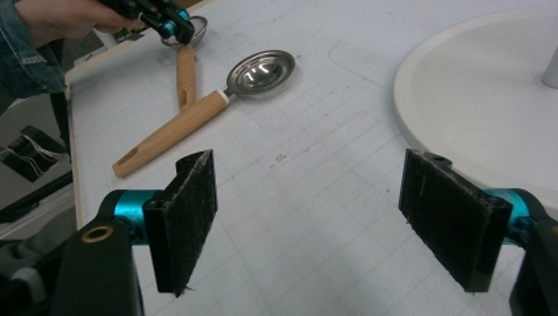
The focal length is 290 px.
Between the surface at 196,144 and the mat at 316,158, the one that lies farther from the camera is the surface at 196,144.
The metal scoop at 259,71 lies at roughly 29.9 centimetres from the camera.
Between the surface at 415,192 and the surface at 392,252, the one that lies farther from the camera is the surface at 392,252.
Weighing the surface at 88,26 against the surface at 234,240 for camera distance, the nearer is the surface at 234,240.
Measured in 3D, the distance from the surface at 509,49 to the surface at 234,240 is 25.4 centimetres.
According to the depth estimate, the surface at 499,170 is 16.2 centimetres from the camera.
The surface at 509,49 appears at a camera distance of 22.2 centimetres.
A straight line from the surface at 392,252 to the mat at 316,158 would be 8.5 centimetres long.
